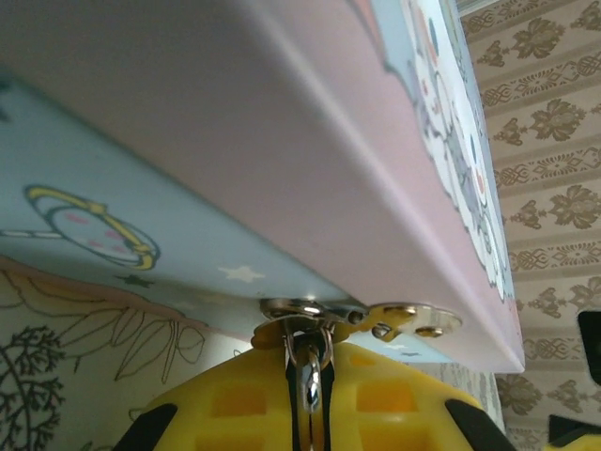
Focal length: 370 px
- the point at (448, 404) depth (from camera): 6.2 cm
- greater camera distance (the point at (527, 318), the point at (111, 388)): the point at (527, 318)
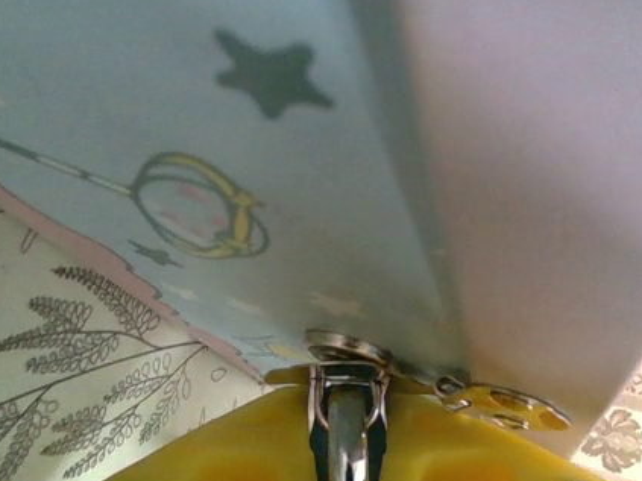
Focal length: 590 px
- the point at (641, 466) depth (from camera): 62.4 cm
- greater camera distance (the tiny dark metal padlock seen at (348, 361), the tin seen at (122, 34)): the tiny dark metal padlock
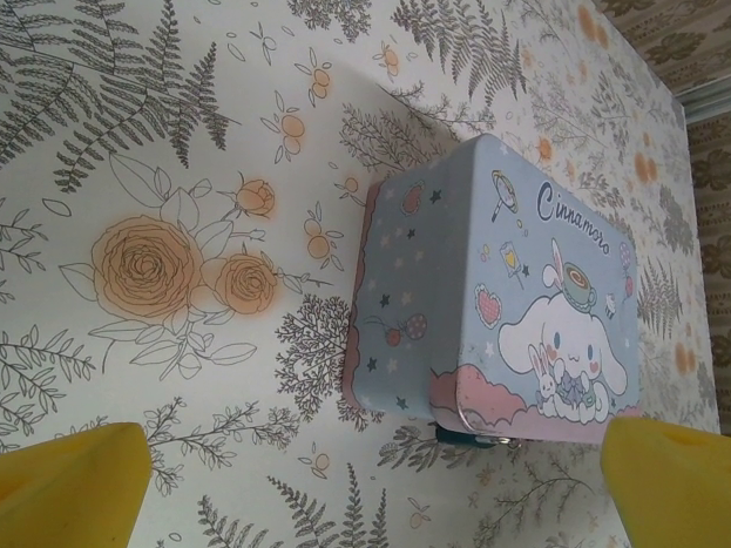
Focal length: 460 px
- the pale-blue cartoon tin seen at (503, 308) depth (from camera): 19.4 cm
